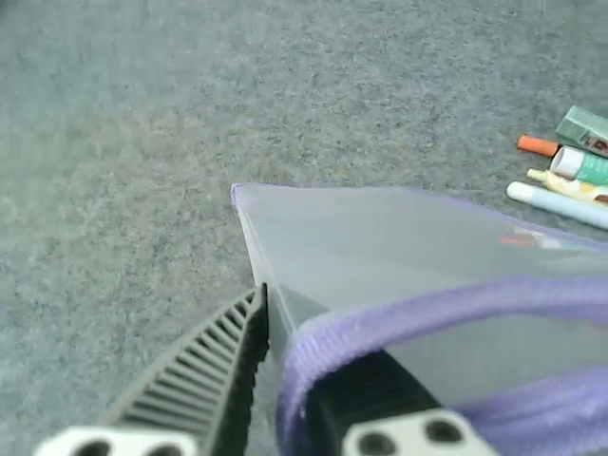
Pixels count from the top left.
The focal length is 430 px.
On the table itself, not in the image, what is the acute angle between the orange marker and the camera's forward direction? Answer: 69°
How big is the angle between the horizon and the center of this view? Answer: 60°
